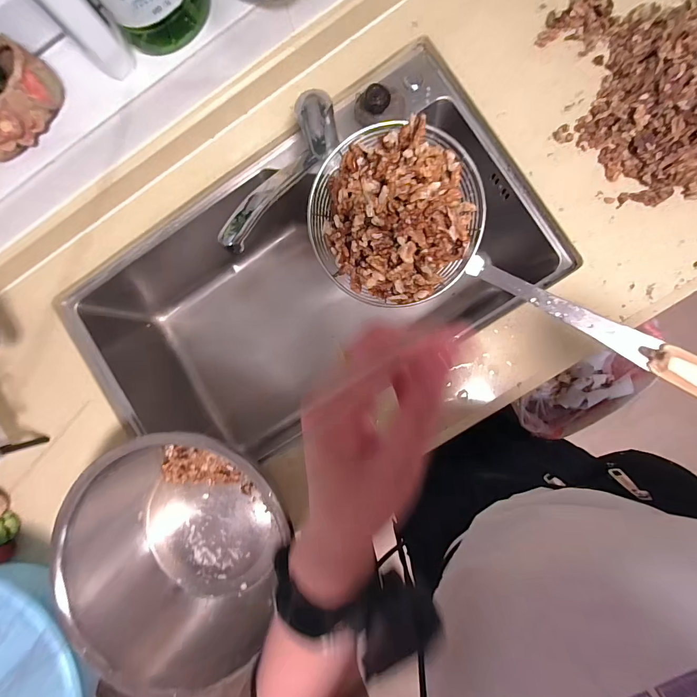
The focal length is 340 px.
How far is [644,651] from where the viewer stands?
16.9cm

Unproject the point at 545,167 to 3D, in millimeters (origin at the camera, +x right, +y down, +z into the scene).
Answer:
(284, -262, 497)

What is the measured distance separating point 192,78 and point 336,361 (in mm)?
568

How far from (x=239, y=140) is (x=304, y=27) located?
180mm

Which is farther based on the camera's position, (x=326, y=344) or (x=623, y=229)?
(x=326, y=344)

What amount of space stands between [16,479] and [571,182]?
0.996 meters

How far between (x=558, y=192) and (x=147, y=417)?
737 millimetres

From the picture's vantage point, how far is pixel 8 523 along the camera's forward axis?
559 mm

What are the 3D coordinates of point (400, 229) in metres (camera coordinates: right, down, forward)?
(0.042, -0.097, 0.282)

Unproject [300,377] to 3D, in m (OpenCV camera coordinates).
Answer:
(-0.117, 0.071, 0.834)

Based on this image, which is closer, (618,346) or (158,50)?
(618,346)

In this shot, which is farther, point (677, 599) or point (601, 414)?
point (601, 414)

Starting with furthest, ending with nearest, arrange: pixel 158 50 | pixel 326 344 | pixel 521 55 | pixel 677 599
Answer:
pixel 326 344 → pixel 521 55 → pixel 158 50 → pixel 677 599

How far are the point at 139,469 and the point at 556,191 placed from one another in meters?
0.724

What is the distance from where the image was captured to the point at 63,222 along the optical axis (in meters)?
0.534

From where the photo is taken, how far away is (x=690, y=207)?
0.475m

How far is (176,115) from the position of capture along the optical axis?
0.505 meters

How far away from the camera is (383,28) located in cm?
52.5

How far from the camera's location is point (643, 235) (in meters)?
0.483

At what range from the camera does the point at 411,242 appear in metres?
0.294

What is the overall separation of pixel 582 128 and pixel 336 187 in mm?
433

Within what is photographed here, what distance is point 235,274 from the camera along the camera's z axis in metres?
0.786

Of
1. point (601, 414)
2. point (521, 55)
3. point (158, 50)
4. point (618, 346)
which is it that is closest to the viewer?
point (618, 346)
